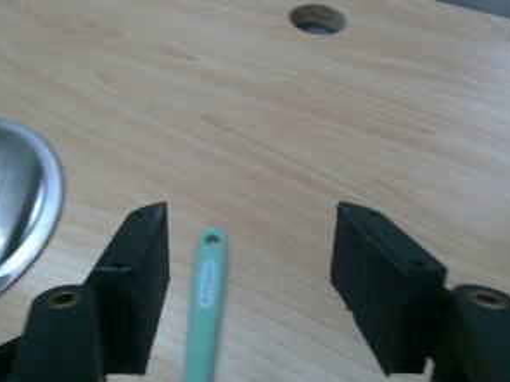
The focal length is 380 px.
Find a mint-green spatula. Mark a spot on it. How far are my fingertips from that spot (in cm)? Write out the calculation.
Where the fingertips would meet: pixel (250, 229), depth ≈ 11.2 cm
Mint-green spatula: pixel (203, 329), depth ≈ 16.9 cm
Forward = object depth - fingertip depth = 16.9 - 11.2 = 5.7 cm
Right of the fingertips ≈ -1.7 cm
Down from the fingertips ≈ 4.9 cm
Total distance = sqrt(forward^2 + right^2 + down^2) = sqrt(5.7^2 + (-1.7)^2 + 4.9^2) = 7.7 cm
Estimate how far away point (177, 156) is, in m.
0.232
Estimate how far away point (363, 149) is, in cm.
23.8
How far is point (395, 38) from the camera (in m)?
0.311
